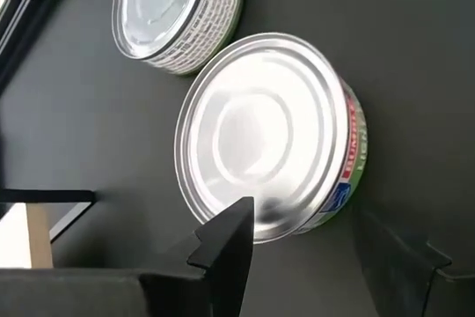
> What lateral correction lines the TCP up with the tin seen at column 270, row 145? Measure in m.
Left 0.014 m
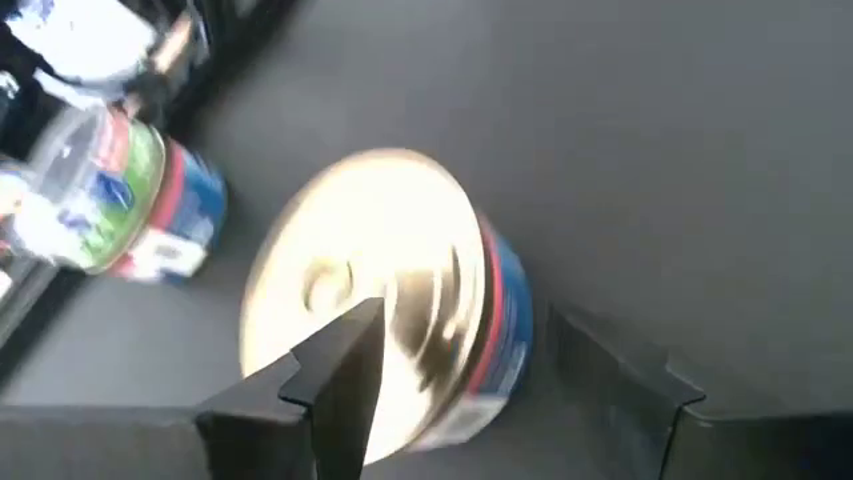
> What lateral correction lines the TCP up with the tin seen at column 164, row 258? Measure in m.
Left 0.157 m
